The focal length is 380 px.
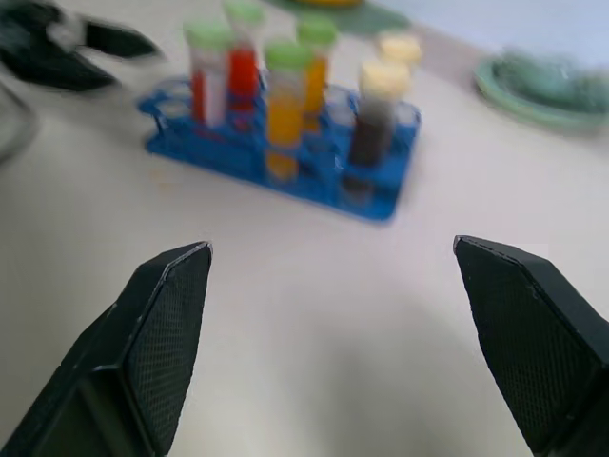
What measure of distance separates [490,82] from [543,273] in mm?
533

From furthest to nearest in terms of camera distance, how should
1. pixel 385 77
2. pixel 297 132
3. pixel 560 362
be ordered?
pixel 297 132
pixel 385 77
pixel 560 362

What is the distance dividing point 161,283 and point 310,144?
0.252 meters

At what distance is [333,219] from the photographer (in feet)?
1.048

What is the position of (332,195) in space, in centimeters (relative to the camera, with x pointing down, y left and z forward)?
(-2.7, -2.7, 31.2)

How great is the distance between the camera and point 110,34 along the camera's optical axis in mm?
349

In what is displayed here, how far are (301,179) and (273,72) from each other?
3.76 inches

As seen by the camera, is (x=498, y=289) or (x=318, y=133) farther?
(x=318, y=133)

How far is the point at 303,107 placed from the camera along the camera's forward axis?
281 millimetres

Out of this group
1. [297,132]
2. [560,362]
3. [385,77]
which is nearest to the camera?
[560,362]

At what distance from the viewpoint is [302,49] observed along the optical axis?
251 mm

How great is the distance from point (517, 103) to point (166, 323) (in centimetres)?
53.1

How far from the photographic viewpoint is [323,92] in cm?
32.8

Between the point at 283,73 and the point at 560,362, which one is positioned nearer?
the point at 560,362

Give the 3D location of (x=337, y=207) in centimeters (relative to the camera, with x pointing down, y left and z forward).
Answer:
(-1.8, -3.2, 31.4)

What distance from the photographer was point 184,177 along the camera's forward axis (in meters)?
0.342

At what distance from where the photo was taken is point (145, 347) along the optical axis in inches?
2.43

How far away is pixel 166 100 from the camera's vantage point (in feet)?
1.108

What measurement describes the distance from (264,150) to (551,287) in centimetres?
26.2

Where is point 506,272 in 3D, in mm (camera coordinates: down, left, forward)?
(9, -43, 77)

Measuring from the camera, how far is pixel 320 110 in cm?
33.7

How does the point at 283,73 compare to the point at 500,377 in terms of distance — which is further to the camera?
the point at 283,73
